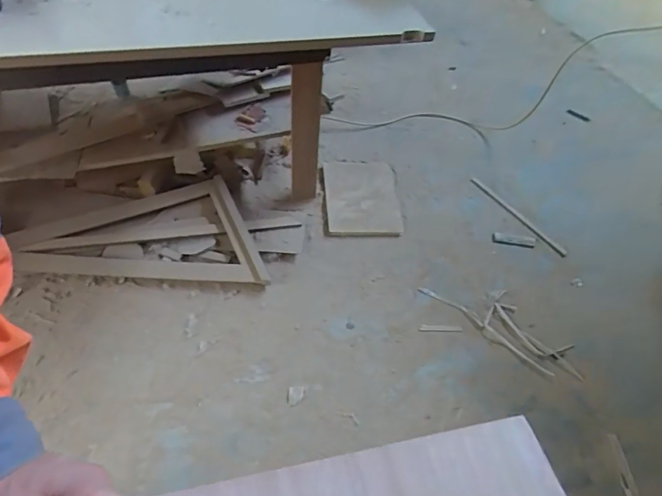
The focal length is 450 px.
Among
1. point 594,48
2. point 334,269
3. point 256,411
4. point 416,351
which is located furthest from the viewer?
point 594,48

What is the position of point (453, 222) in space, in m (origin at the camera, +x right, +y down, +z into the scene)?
(0.474, -0.101, 1.761)

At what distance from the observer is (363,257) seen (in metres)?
1.52

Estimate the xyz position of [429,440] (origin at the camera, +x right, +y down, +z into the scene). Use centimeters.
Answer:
(7.3, 14.3, 33.7)

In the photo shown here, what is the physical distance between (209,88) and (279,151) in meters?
0.39

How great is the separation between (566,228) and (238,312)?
51.83 inches

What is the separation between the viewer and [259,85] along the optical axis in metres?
1.63

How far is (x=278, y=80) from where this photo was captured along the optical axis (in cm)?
160.7

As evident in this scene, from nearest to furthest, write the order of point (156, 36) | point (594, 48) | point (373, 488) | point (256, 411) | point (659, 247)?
point (373, 488) < point (156, 36) < point (256, 411) < point (659, 247) < point (594, 48)

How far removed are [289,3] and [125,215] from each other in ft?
3.06

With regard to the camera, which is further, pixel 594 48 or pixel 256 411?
pixel 594 48

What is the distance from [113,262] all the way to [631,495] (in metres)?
1.55

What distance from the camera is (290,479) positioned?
1.042 ft

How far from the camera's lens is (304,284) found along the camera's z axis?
4.769ft

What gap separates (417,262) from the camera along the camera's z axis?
1.51 m

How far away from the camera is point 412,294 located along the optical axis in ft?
4.74

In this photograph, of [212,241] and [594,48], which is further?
[594,48]

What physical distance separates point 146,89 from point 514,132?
5.034ft

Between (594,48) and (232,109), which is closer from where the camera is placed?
(232,109)

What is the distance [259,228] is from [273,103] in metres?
0.45

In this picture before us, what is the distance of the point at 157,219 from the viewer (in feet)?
5.12

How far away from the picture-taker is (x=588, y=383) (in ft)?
4.11

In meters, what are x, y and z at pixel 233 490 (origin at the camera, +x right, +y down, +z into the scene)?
(-0.067, 0.167, 0.312)
